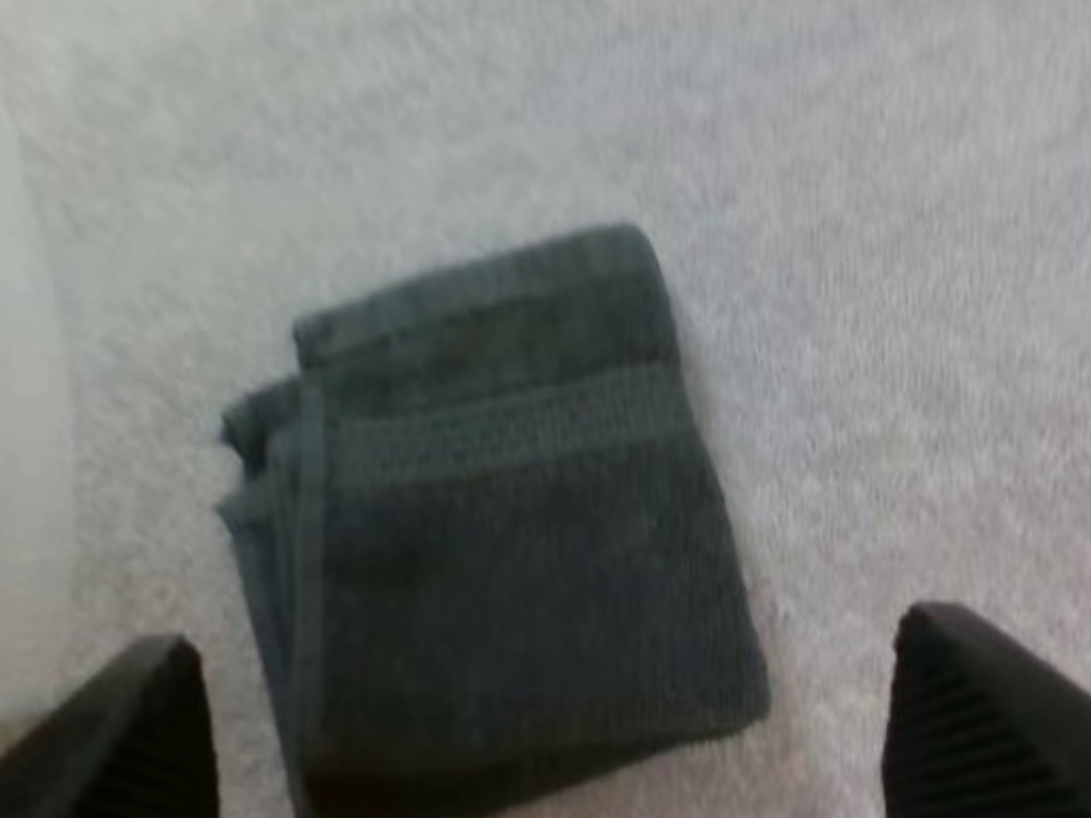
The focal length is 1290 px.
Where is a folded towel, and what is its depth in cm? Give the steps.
Location: (508, 533)
Edges: (408, 282), (546, 792)
Span in the image = sqrt((546 - 408)^2 + (792 - 282)^2) = 528 px
Actual span: about 16.4 cm
Distance from the camera = focal length * actual span / span in the image = 1290 * 16.4 / 528 = 40.1 cm
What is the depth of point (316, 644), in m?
0.39
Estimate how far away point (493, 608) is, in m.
0.39
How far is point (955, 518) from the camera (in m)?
0.39
